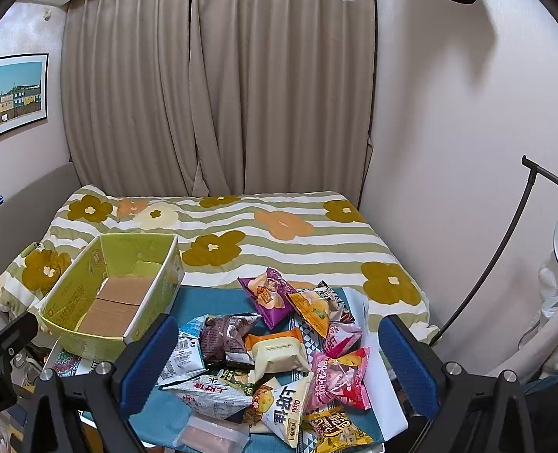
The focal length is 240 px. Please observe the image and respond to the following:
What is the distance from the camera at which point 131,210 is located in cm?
126.7

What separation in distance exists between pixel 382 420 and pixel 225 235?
947mm

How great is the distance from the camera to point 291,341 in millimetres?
373

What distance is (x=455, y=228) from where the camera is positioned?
2.540 feet

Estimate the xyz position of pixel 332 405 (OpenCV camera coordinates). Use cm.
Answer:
(9.1, 29.4, 30.5)

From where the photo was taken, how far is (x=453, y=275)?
0.765m

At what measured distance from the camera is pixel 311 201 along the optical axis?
1.445 m

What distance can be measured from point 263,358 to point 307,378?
8.8 cm

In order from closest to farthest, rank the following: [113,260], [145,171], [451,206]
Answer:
[113,260], [451,206], [145,171]

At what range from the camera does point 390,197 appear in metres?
1.306

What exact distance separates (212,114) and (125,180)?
84.0 centimetres

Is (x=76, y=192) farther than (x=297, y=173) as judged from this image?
No

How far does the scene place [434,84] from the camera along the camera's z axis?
2.516 feet

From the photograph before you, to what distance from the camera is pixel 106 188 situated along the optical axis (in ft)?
4.908

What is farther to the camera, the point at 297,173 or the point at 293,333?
the point at 297,173

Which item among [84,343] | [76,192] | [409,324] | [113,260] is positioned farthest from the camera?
[76,192]

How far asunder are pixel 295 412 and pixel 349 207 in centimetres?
128.4

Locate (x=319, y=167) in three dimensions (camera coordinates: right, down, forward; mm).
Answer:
(309, -448, 1755)

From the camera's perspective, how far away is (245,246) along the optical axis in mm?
977

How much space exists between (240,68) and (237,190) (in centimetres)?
88.5

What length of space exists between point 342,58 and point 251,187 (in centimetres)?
112.4

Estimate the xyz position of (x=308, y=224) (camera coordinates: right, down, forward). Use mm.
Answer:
(148, -9, 1199)
